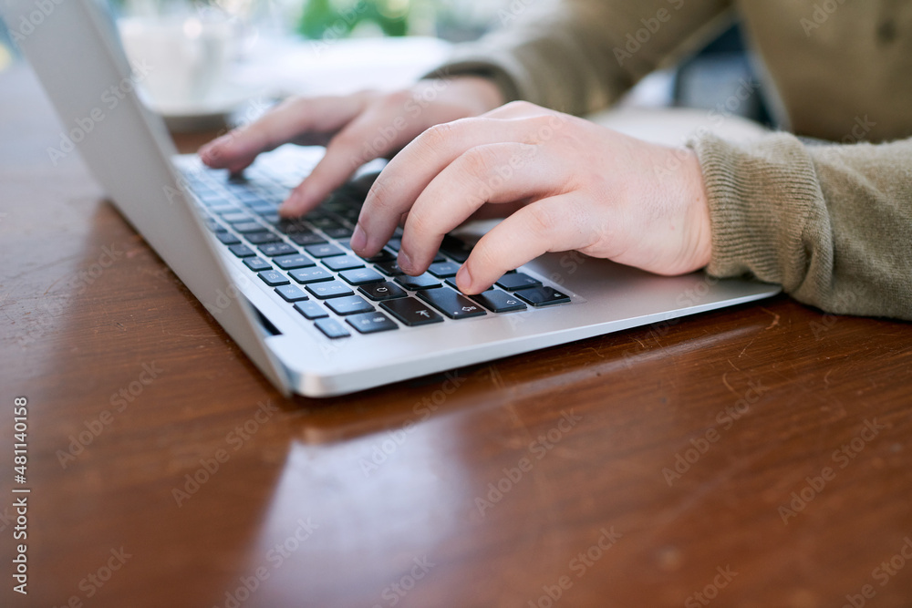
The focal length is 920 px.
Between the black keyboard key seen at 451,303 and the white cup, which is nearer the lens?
black keyboard key
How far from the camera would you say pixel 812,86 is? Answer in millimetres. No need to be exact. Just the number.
756
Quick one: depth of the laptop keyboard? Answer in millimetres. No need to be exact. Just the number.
420
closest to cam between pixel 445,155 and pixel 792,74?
pixel 445,155
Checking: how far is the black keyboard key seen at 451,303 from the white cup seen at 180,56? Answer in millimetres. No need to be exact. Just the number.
537
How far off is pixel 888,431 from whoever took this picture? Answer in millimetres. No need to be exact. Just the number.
333
